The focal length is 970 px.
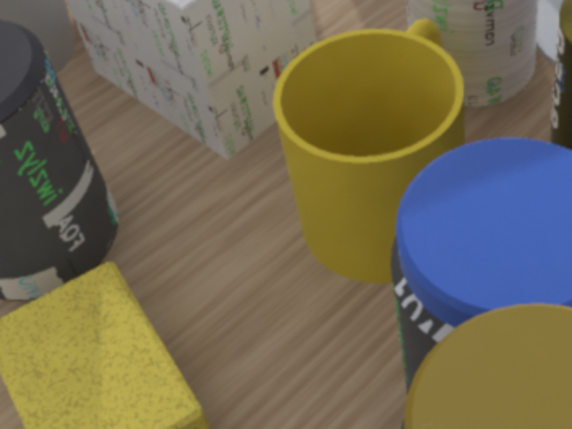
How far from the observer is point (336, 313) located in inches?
17.01

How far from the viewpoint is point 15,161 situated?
399 millimetres

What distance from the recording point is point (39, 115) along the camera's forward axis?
399 millimetres

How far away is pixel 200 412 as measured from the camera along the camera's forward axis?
382 millimetres
